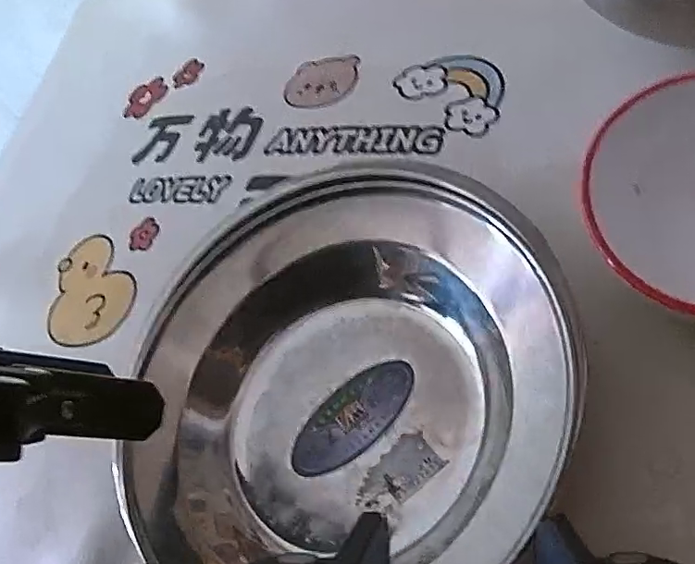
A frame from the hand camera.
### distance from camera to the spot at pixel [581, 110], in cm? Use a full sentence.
From the viewpoint of this photo, the spot at pixel [581, 110] is 26.2 centimeters away.

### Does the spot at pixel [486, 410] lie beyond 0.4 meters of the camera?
No.

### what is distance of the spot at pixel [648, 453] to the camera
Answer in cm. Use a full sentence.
In this image, the depth of the spot at pixel [648, 453] is roughly 18.3 centimeters.

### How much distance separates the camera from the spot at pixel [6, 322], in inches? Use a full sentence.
From where the picture was taken, the spot at pixel [6, 322] is about 13.8 inches away.

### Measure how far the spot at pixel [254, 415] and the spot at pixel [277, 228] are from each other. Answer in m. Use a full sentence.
Taking depth into account, the spot at pixel [254, 415] and the spot at pixel [277, 228] are 0.053 meters apart.

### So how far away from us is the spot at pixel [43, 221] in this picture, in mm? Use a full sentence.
Looking through the camera, the spot at pixel [43, 221] is about 383 millimeters away.

